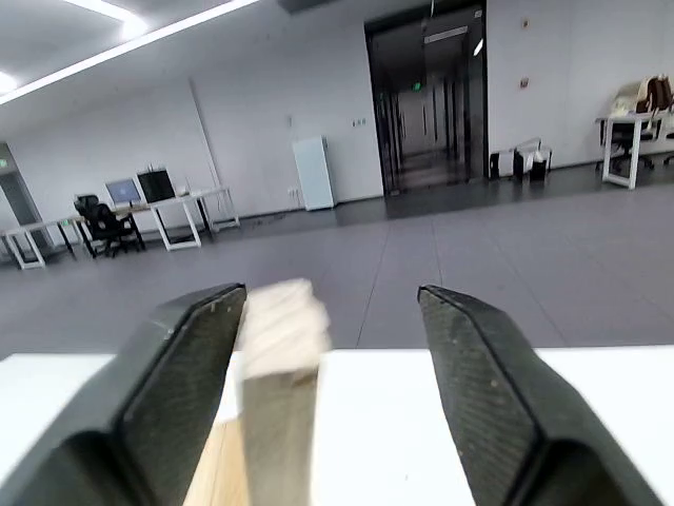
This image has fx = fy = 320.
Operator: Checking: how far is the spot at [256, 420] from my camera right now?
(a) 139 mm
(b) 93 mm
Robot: b
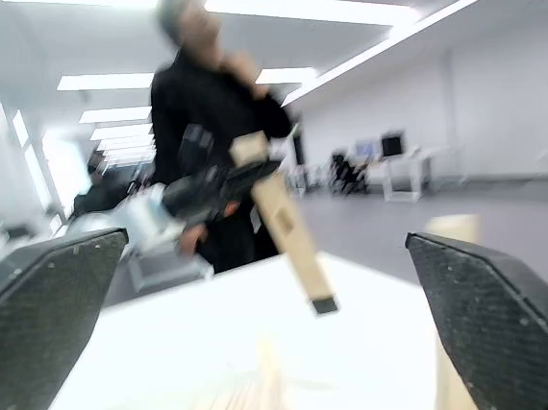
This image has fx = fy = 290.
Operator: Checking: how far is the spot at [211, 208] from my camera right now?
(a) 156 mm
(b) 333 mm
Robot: b
